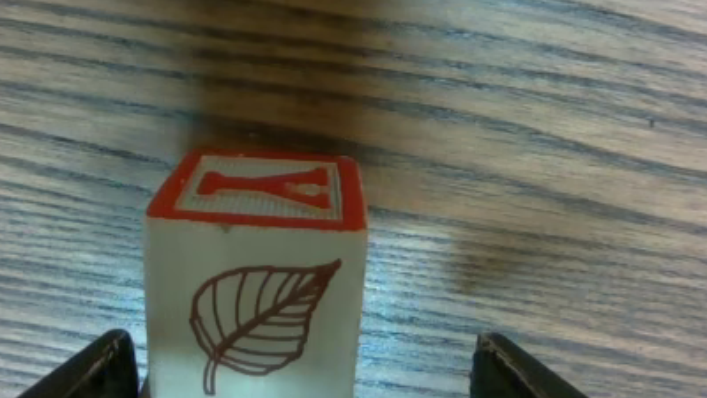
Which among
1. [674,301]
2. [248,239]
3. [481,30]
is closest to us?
[248,239]

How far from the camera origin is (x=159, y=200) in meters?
0.077

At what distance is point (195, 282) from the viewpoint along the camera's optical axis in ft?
0.246

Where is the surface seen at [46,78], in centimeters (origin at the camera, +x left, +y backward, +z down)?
(5.3, -9.3, -2.1)

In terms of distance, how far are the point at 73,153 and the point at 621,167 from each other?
0.320 ft

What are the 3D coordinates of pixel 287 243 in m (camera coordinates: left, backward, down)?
(0.009, -0.074, 0.006)

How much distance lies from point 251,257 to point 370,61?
0.133 feet

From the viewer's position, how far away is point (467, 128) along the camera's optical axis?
0.101 metres

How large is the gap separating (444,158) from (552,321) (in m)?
0.040

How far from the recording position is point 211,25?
92 millimetres

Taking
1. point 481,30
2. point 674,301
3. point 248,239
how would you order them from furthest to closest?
point 674,301 → point 481,30 → point 248,239

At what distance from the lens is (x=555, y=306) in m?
0.116

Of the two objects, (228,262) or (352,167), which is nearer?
(228,262)

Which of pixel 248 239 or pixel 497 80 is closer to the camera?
pixel 248 239

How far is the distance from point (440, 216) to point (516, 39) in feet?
0.110

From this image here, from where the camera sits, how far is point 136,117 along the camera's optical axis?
97 millimetres

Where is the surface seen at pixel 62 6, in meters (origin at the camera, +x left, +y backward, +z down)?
(0.048, -0.089, -0.032)

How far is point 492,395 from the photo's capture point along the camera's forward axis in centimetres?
9.0

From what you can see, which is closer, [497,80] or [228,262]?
[228,262]

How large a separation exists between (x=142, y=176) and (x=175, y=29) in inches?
1.08

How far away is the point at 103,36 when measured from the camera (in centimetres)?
9.1

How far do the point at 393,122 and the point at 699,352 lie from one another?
77 mm

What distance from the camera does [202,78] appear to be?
0.095 m
